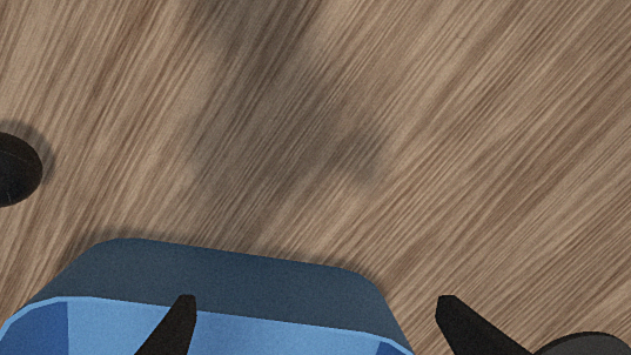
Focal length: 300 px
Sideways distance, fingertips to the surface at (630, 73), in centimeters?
Estimate: 18.5 cm right.
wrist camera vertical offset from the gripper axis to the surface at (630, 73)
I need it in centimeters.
I'd say 7.9 cm up.
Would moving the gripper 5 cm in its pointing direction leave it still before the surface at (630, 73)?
yes
